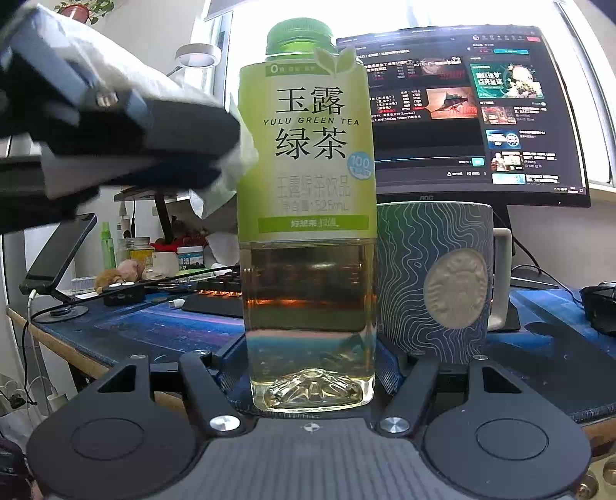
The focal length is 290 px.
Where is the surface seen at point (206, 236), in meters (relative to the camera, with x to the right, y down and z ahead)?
(-0.225, -0.080, 0.599)

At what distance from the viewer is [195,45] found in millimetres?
388

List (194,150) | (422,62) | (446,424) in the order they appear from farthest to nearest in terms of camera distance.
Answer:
1. (422,62)
2. (194,150)
3. (446,424)

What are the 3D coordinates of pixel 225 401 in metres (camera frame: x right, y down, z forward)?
(-0.021, 0.032, 0.064)

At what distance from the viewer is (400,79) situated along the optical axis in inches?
15.39

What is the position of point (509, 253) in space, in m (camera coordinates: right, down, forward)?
(0.139, -0.013, 0.163)

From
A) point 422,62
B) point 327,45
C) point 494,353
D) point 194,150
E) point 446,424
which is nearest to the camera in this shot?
point 446,424

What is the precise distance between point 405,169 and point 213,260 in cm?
40.8

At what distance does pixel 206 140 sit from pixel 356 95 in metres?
0.067

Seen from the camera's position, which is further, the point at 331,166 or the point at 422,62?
the point at 422,62

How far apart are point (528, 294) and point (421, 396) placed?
13.26 inches

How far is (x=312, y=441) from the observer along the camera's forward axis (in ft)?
0.165

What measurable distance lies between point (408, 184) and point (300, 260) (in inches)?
15.24

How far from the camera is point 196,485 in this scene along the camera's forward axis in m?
0.036

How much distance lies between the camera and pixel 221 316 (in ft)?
0.911

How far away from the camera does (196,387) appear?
7.0 centimetres

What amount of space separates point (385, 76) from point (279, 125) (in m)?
0.438

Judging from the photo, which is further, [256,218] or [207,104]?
[256,218]

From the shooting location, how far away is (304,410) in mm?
108

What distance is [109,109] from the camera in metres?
0.048

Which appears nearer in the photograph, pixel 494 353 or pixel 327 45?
pixel 327 45

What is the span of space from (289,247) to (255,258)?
1.3 centimetres

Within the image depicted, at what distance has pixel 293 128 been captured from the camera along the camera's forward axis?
101 mm
